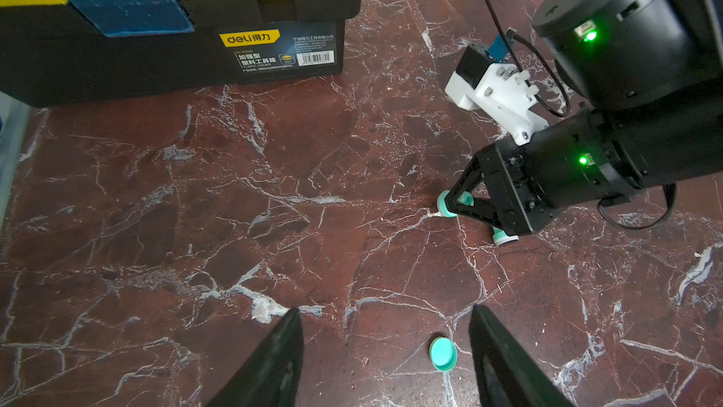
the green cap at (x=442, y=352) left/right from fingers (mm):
right: 55
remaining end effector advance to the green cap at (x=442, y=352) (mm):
99
